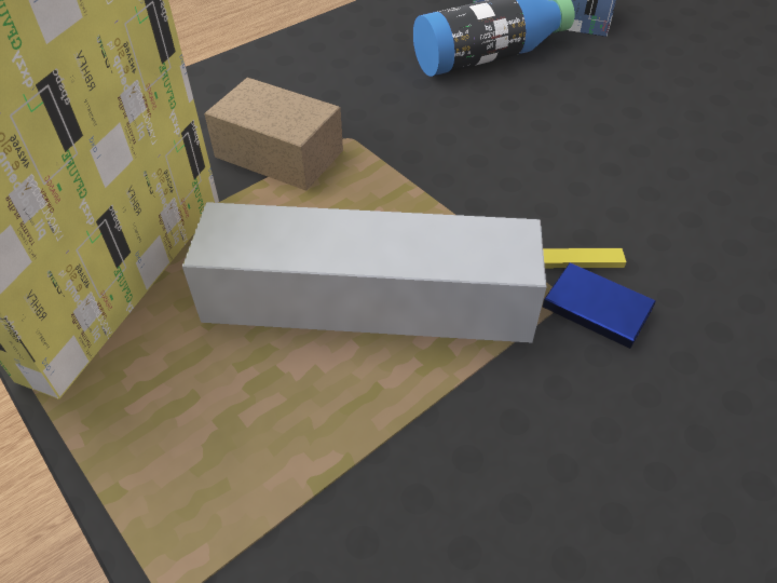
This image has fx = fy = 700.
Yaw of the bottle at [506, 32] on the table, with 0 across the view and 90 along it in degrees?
24

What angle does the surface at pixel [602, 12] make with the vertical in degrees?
0

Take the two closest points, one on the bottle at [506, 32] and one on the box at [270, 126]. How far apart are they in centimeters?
11.9

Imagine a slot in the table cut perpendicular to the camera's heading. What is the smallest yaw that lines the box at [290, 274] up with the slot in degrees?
5

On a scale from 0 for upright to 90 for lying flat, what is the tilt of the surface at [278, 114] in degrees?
90

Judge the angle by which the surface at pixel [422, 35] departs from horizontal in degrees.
90

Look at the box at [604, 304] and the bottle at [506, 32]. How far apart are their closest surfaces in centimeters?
23.1

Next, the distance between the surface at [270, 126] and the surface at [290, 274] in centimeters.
15.3

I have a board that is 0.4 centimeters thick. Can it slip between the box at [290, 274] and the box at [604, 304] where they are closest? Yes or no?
yes

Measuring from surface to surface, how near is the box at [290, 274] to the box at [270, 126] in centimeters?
7.3

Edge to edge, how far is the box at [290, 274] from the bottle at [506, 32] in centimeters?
21.8

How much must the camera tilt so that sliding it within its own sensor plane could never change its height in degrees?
41

